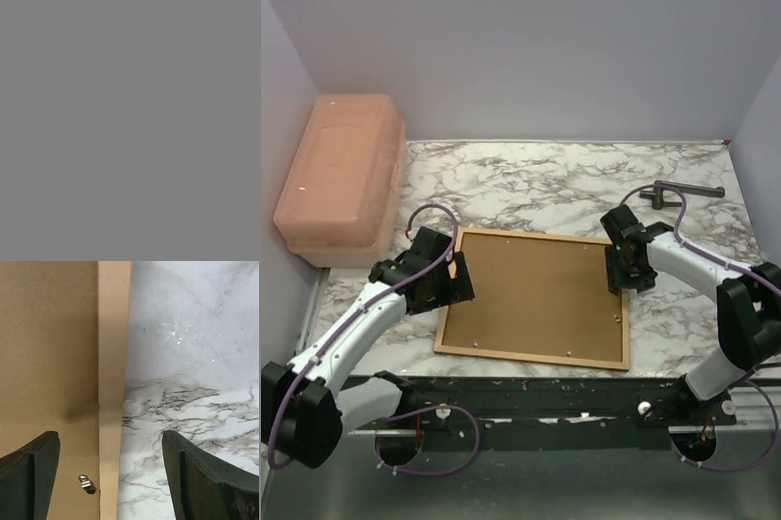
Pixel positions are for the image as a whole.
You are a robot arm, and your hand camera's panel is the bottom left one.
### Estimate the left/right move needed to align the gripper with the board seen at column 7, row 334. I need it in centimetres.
5.8 centimetres to the left

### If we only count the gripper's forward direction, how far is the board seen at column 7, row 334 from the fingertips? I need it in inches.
~1.5 inches

